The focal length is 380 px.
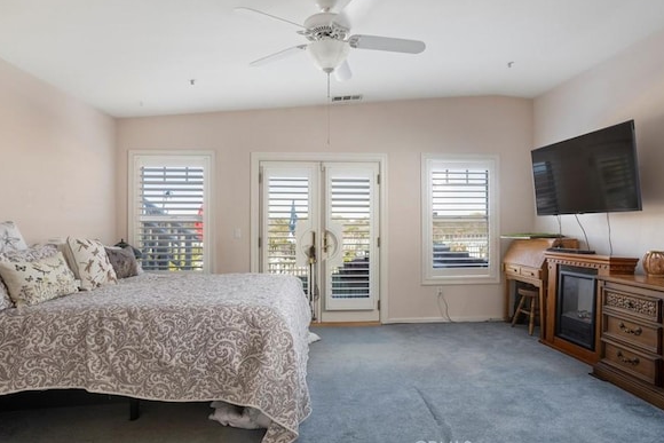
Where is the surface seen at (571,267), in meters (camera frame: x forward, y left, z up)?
(3.39, -2.19, -0.42)

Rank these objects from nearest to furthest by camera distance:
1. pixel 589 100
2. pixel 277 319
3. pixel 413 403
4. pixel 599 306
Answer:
1. pixel 277 319
2. pixel 413 403
3. pixel 599 306
4. pixel 589 100

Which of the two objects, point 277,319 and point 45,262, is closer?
point 277,319

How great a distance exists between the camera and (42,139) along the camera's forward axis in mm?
3289

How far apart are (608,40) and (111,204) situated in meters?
5.23

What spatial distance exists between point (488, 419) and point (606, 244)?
2281mm

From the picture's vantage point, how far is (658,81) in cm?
297

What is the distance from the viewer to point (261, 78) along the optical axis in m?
3.59

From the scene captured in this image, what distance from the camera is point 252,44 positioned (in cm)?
288

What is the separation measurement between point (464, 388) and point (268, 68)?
3.08m

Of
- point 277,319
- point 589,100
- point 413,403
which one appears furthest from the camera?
point 589,100

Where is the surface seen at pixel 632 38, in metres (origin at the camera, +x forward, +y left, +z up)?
(3.07, -2.52, 1.54)

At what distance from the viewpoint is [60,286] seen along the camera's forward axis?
99.8 inches

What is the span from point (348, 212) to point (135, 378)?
9.52ft

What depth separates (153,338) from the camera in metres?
2.13

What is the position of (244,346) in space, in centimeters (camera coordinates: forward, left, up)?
(211, 48, -69)

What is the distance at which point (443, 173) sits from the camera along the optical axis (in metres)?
4.60

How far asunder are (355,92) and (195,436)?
347cm

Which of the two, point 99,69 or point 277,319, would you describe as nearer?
point 277,319

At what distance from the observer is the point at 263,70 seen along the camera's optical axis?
11.2 feet

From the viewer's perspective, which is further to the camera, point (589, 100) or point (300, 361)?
point (589, 100)

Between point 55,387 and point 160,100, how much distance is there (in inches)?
113

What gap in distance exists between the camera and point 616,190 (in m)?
2.99
